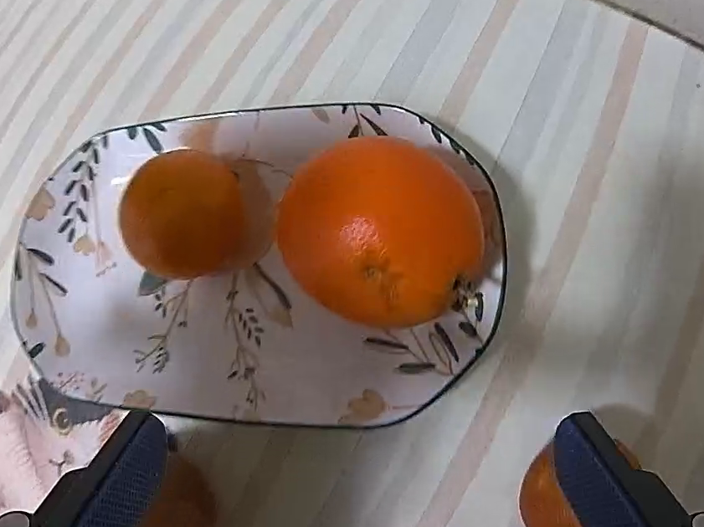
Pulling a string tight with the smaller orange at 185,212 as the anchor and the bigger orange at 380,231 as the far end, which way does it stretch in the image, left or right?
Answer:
right
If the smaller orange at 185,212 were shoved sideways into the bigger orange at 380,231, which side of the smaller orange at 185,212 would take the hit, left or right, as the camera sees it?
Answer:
right
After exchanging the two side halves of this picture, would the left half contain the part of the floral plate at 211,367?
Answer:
no
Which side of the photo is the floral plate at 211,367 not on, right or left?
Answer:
right
